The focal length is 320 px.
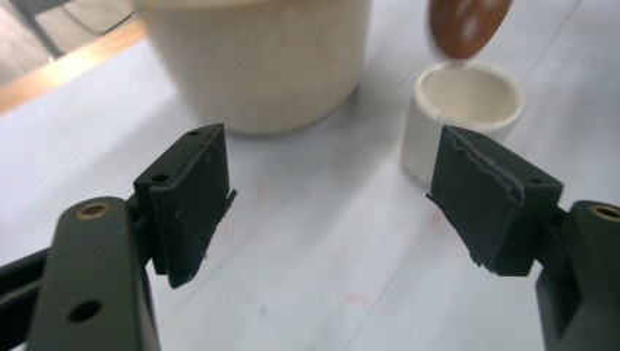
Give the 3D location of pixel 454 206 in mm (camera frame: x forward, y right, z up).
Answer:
(102, 46, -10)

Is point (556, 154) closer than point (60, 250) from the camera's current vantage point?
No

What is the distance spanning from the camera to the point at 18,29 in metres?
1.68

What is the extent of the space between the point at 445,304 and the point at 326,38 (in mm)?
179

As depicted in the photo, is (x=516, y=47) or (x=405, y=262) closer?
(x=405, y=262)

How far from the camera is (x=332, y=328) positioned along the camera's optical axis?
0.18m

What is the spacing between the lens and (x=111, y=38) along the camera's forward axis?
0.44m

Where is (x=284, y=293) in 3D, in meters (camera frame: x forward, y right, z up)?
(0.197, -0.016, -0.073)

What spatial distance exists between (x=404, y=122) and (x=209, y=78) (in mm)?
164

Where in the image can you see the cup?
(462, 116)

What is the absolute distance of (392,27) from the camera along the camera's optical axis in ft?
1.20

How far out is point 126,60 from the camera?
363 millimetres

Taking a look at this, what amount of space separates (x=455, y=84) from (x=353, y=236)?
0.12 m

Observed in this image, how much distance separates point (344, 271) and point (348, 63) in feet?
0.49

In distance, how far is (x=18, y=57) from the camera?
1562mm

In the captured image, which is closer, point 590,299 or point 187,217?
point 590,299

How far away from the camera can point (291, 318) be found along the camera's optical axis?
0.617 ft

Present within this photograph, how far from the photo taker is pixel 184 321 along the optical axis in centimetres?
19.0
